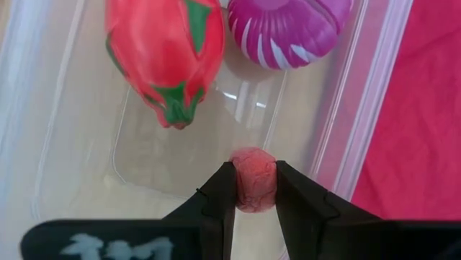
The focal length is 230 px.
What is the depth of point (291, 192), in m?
0.079
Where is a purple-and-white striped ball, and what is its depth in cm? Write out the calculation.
Position in the image: (289, 29)
Endpoints: (233, 35), (338, 35)
Size in pixels = 338 - 233 = 105 px
True size: about 4.4 cm
Distance = focal length * true size / size in pixels = 230 * 4.4 / 105 = 9.6 cm
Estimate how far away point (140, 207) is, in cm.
12.9
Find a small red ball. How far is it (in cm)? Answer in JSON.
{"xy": [253, 180], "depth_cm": 9.4}
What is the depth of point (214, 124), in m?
0.132
